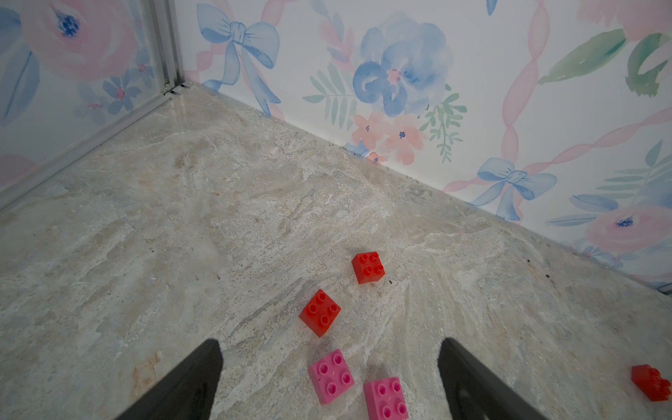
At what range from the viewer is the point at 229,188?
1.084 ft

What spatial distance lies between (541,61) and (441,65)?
0.14 metres

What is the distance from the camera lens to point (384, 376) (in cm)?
24.8

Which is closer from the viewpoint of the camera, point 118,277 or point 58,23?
point 118,277

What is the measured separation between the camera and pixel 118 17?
1.106ft

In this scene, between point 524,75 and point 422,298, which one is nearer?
point 422,298

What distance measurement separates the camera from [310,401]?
0.22 metres

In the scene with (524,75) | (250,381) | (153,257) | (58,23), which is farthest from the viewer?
(524,75)

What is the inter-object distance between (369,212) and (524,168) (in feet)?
1.05

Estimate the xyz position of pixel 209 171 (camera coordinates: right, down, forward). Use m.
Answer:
(-0.173, -0.056, 0.336)

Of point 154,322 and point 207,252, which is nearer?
point 154,322

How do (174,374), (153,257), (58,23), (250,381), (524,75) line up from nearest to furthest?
(174,374)
(250,381)
(153,257)
(58,23)
(524,75)

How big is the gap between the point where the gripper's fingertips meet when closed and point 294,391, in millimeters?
164

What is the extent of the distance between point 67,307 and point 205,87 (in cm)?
41.5

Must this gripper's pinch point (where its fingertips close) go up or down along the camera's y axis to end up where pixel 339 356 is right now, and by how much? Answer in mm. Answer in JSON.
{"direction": "down", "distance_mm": 77}

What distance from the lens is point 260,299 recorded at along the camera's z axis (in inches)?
10.10

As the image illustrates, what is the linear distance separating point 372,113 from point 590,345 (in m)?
0.50

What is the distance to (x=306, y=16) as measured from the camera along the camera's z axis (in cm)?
36.3

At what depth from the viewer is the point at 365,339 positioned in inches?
10.44

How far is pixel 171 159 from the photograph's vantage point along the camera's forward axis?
0.33m

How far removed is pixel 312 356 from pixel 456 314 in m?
0.21

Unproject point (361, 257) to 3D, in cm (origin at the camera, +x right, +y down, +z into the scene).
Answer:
(3.9, 5.2, 30.1)

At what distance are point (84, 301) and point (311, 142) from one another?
0.36 meters

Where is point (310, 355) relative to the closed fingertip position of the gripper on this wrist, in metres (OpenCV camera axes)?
(-0.021, 0.084, 0.144)

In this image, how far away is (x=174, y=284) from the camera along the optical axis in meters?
0.24

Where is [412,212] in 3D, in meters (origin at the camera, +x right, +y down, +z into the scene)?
(0.144, -0.001, 0.417)

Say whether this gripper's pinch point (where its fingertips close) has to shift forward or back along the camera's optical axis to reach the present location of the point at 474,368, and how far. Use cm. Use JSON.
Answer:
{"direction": "back", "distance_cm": 2.0}
